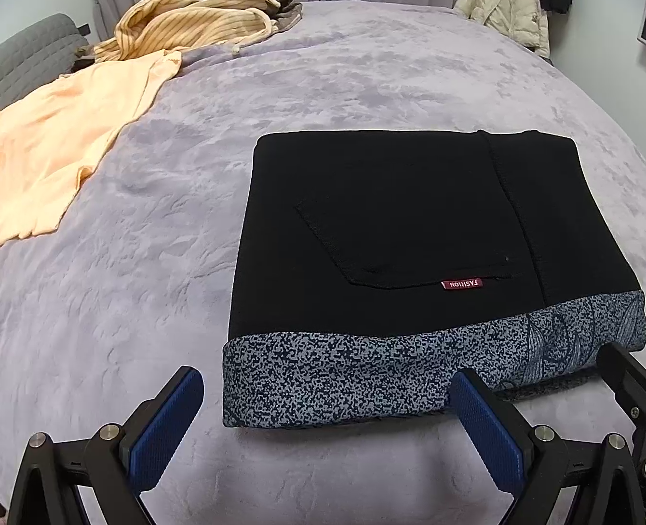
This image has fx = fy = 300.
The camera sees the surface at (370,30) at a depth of 573 millimeters.
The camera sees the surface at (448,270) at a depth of 144 millimeters.
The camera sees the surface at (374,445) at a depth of 136 millimeters.
